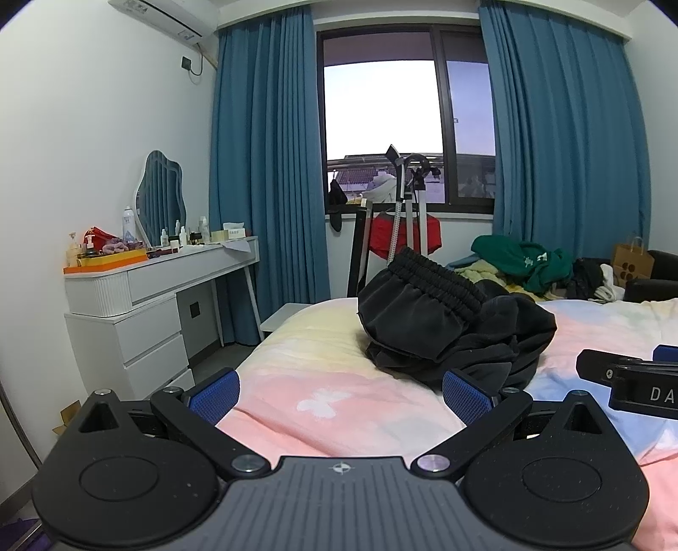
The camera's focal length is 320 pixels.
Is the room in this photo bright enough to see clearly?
Yes, it is clearly lit.

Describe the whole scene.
This is a bedroom with a pastel bed, and a dark garment with a gathered waistband is lying on it. A white dressing table with a mirror and bottles stands on the left, and blue curtains hang on either side of a window at the back. Black gripper parts with blue pads fill the bottom of the view.

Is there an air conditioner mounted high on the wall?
Yes, there is a white one at the top left.

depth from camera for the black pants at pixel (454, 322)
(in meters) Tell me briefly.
Somewhere near 0.48 m.

